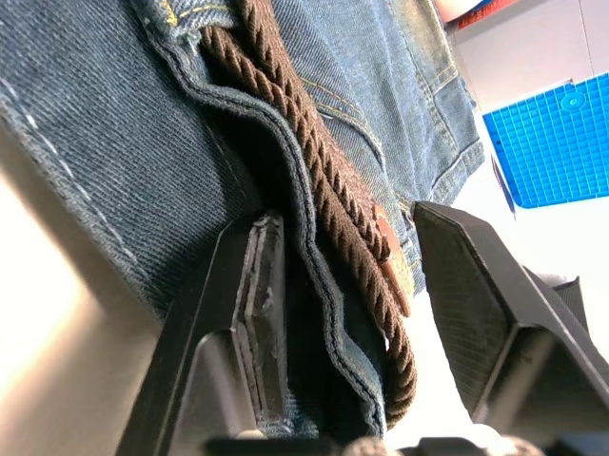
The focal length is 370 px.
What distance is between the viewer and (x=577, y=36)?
41.8 cm

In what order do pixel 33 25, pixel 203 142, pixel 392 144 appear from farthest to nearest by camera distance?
1. pixel 392 144
2. pixel 203 142
3. pixel 33 25

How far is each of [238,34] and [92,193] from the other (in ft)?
0.17

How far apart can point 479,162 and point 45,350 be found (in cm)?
31.9

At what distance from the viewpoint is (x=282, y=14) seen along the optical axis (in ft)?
0.42

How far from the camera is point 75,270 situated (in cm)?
7.3

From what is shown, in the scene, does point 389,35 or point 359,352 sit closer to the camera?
point 359,352

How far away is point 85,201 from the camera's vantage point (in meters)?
0.07

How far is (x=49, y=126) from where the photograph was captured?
66mm

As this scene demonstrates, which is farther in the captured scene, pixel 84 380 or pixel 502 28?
pixel 502 28

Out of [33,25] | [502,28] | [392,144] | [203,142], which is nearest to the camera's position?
[33,25]

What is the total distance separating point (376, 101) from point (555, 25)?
357 millimetres

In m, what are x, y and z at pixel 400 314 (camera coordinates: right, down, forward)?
(0.027, 0.025, 0.104)

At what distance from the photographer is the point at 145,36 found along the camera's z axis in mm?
81

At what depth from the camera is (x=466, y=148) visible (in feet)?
0.98

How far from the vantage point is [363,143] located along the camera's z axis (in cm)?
15.7

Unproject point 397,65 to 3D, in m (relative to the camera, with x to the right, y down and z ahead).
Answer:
(0.062, -0.107, 0.247)

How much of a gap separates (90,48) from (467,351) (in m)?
0.10

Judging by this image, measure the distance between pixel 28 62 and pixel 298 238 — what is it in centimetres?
6.2

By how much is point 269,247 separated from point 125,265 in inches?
1.16

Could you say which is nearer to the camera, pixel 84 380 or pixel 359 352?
pixel 84 380

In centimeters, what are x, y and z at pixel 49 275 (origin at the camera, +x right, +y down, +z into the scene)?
(-4.8, 0.9, 6.9)

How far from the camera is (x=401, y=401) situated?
4.05 inches
